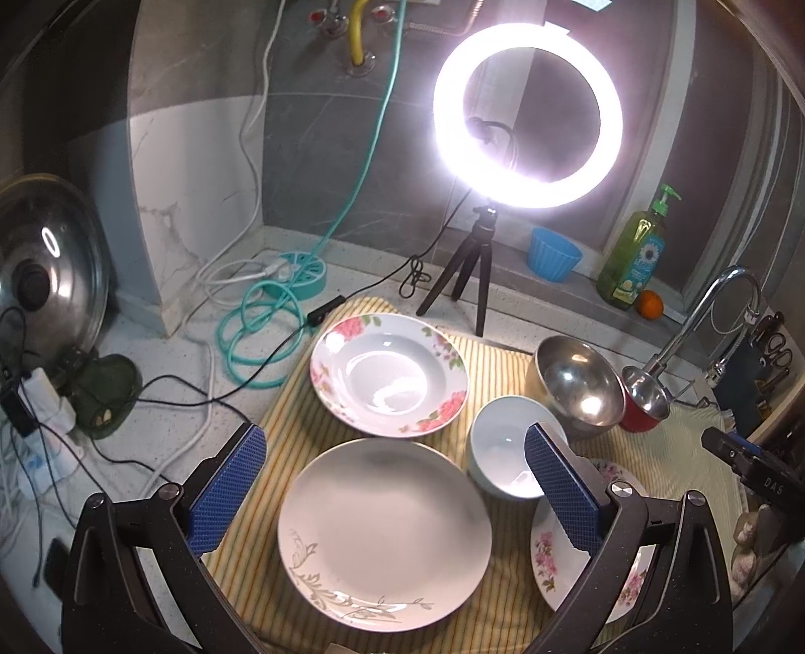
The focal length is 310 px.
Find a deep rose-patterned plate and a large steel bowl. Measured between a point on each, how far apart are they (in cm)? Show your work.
Deep rose-patterned plate: pixel (387, 373), depth ~ 36.9 cm
Large steel bowl: pixel (568, 378), depth ~ 36.8 cm
Difference in the image plane ~ 24.4 cm
Depth difference = 36.9 - 36.8 = 0.1 cm
Total distance = sqrt(difference in the image plane**2 + depth difference**2) = sqrt(24.4**2 + 0.1**2) = 24.4 cm
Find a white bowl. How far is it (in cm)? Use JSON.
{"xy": [498, 469], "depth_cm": 29.0}
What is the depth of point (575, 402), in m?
0.35
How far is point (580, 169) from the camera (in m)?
0.32
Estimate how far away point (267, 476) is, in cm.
25.1
